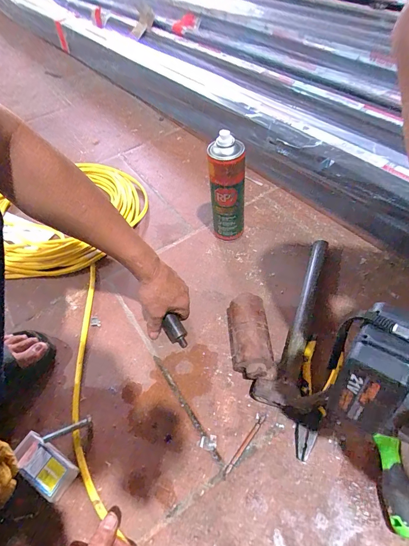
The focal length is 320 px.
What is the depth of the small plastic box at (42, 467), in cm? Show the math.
Edge pixels: (18, 444), (67, 488)
True span ≈ 9.0 cm
Span in pixels = √((67 - 18)² + (488 - 444)²) = 66 px
Depth = focal length · true span / span in pixels = 320 · 9.0 / 66 = 43.6 cm
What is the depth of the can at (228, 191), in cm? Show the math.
Edge pixels: (225, 129), (225, 240)
True span ≈ 20.7 cm
Span in pixels = 240 - 129 = 111 px
Depth = focal length · true span / span in pixels = 320 · 20.7 / 111 = 59.7 cm
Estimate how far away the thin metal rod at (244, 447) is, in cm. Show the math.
Edge pixels: (265, 414), (223, 476)
True span ≈ 10.5 cm
Span in pixels = √((265 - 223)² + (476 - 414)²) = 75 px
Depth = focal length · true span / span in pixels = 320 · 10.5 / 75 = 44.8 cm
